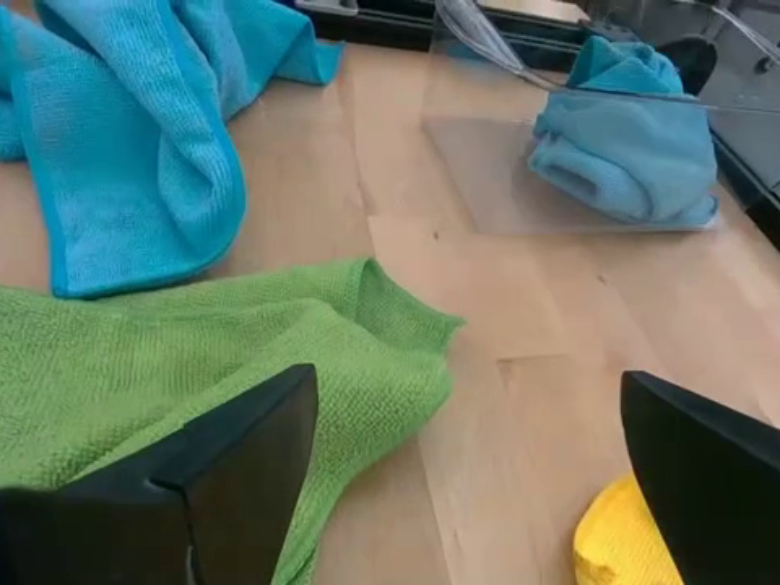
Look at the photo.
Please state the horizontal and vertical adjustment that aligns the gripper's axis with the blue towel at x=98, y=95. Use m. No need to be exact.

It's 0.16 m left and 0.06 m up.

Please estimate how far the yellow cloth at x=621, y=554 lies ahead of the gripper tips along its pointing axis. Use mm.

The yellow cloth at x=621, y=554: 53 mm.

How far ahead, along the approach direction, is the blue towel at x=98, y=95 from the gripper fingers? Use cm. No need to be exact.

16 cm forward.

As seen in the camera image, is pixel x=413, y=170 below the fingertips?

No.

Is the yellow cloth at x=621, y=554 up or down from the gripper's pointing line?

It's down.

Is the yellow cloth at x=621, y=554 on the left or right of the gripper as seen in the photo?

The yellow cloth at x=621, y=554? right.

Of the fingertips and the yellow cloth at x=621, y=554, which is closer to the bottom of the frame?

The yellow cloth at x=621, y=554 is closer to the bottom edge than the fingertips.

